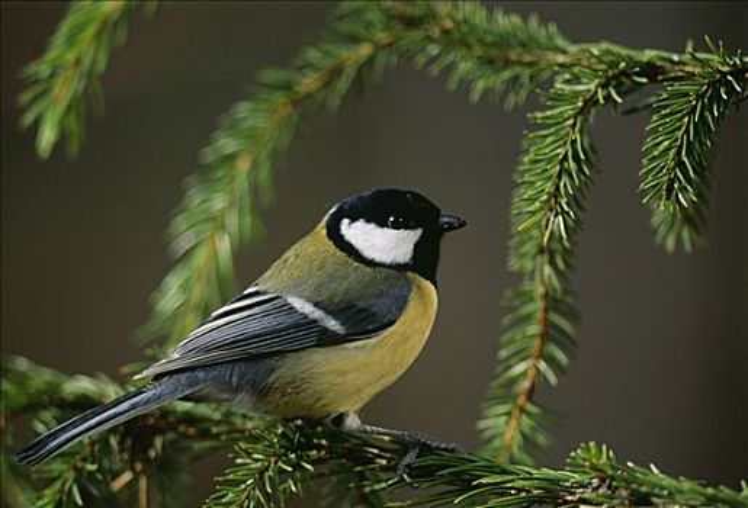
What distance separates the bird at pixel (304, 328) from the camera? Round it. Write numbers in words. Forty-six centimetres.
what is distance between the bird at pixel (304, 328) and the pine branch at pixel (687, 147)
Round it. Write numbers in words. Thirteen centimetres.
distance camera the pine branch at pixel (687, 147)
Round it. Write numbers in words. Thirty-eight centimetres.
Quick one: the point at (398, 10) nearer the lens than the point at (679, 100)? No.
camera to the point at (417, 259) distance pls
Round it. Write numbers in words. Forty-eight centimetres.
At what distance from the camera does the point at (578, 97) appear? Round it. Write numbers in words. Forty-one centimetres.
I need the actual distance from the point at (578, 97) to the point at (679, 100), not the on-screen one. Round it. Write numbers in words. Three centimetres.
